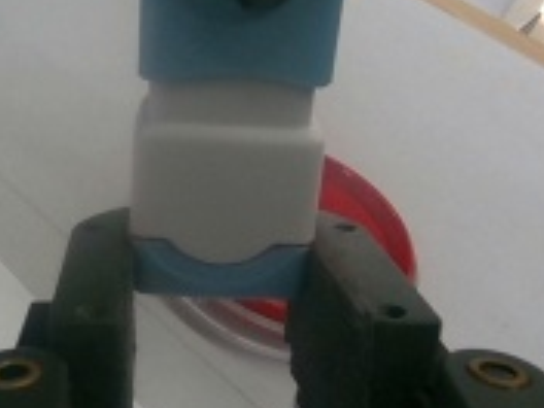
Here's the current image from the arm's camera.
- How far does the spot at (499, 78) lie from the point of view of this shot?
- 35.8 cm
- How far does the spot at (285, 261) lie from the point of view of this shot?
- 8.6 cm
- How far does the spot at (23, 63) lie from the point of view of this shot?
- 23.3 cm
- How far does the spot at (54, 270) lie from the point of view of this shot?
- 17.1 cm
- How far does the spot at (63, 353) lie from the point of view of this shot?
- 6.8 cm
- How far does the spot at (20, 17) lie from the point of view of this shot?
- 25.4 cm
